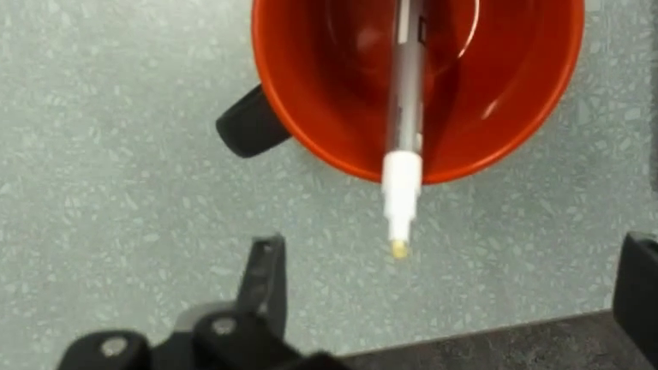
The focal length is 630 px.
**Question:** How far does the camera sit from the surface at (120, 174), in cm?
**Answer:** Looks like 28.2 cm.

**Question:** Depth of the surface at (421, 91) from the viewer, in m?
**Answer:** It's about 0.187 m away.

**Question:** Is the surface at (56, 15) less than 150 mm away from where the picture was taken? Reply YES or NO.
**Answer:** NO

